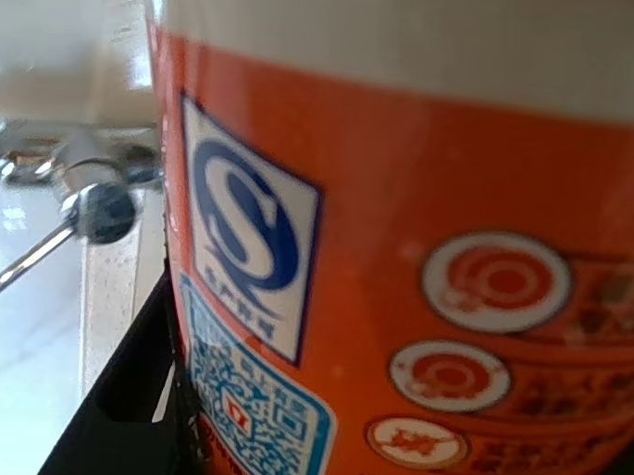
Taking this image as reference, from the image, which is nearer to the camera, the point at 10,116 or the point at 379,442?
the point at 379,442

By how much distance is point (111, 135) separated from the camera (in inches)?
16.45

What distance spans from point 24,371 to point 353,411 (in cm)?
58.9

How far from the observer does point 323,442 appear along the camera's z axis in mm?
60

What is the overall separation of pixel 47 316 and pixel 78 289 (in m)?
0.04

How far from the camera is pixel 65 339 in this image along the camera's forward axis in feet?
1.84

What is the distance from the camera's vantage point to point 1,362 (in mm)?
542

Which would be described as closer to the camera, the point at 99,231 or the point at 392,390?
the point at 392,390

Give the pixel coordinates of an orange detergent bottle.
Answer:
(479,239)

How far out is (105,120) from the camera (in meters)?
0.45

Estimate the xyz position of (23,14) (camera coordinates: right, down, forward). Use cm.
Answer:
(-19.7, -15.0, 40.1)

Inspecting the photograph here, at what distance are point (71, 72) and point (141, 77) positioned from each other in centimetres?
4.9

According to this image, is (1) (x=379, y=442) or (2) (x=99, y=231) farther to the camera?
(2) (x=99, y=231)

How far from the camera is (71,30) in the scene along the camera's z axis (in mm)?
418

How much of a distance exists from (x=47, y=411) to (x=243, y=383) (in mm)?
622

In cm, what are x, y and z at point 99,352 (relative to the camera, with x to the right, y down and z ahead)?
(-21.5, 11.4, 58.0)

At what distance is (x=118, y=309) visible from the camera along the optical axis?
1.836 ft

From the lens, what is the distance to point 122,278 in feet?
1.79
